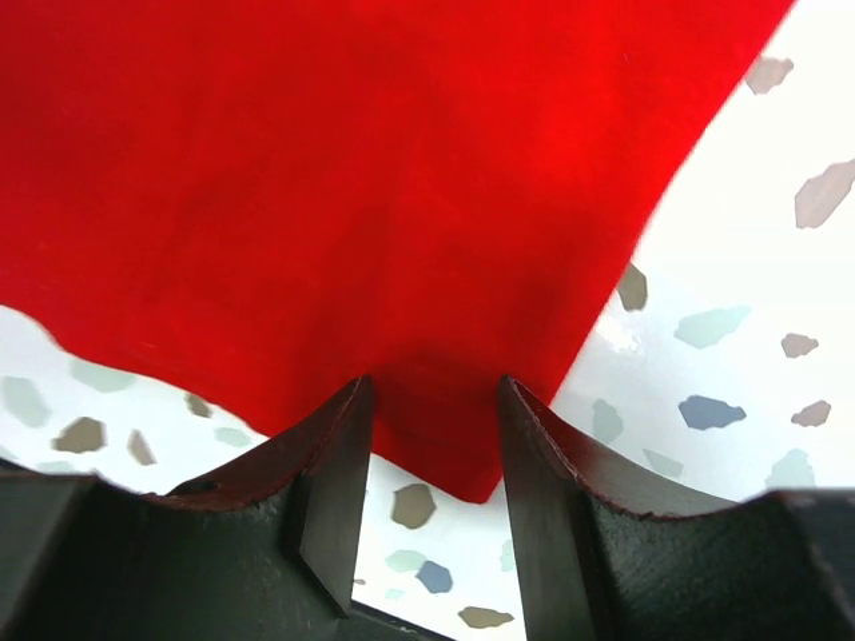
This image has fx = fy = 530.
Quick one: fingertip distance to the red cloth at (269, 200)? Roughly is fine. Say it as you would aloud.
Answer: Seven centimetres
